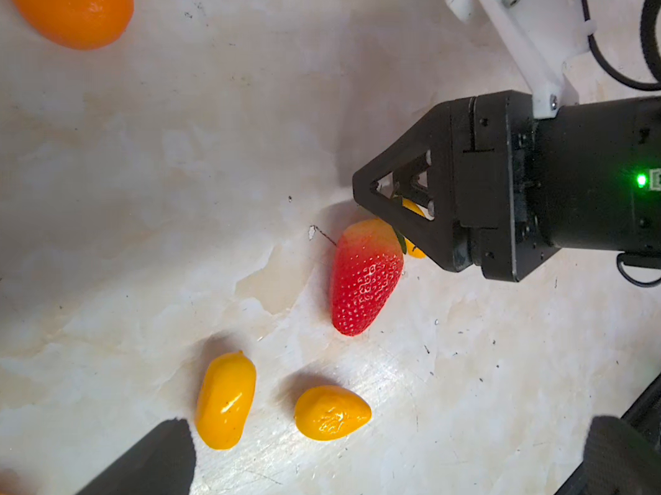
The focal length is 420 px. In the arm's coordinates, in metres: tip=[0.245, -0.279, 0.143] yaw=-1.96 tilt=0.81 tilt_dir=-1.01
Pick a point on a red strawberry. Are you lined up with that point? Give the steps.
Red strawberry: at (369, 260)
Where the gripper would land if lowered straight down: (249, 364)
Error right in the image ≈ 0.056 m
Error up in the image ≈ 0.046 m
Image right, in the arm's axes = (cos(yaw), sin(yaw)) = (cos(-1.96), sin(-1.96)) = (-0.379, -0.925)
Image up, in the arm's axes = (-sin(yaw), cos(yaw)) = (0.925, -0.379)
Move = error right * image right + error up * image up = 0.056 * (-0.379, -0.925) + 0.046 * (0.925, -0.379) = (0.021, -0.069) m
New position = tip + move = (0.245, -0.279) + (0.021, -0.069) = (0.266, -0.348) m
Distance to move = sqrt(0.021^2 + (-0.069)^2) = 0.072 m
Lined up (within 0.02 m)? 0.072 >= 0.02, so no
